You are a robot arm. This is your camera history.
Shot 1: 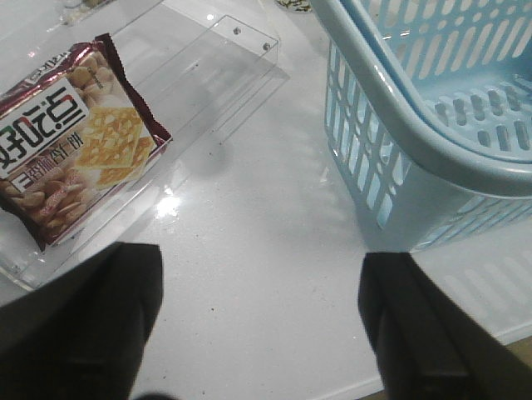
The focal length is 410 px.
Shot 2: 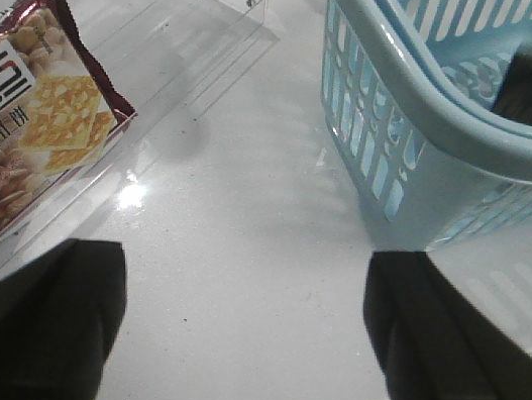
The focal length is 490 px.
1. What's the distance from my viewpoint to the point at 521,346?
343 mm
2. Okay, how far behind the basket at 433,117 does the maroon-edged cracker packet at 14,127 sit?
114 mm
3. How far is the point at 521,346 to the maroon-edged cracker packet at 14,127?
362 mm
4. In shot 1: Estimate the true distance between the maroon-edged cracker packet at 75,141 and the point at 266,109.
205 mm
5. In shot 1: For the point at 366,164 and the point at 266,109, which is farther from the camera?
The point at 266,109
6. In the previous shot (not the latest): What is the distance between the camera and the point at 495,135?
424 mm
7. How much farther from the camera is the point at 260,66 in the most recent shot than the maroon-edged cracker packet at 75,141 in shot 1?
130 mm
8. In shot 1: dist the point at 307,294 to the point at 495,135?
259 mm
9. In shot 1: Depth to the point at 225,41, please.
511 mm
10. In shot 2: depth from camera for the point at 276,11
488 mm
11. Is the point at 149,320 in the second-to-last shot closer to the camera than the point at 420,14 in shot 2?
Yes
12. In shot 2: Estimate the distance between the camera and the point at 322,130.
420 mm
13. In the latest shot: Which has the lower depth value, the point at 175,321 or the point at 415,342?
The point at 415,342
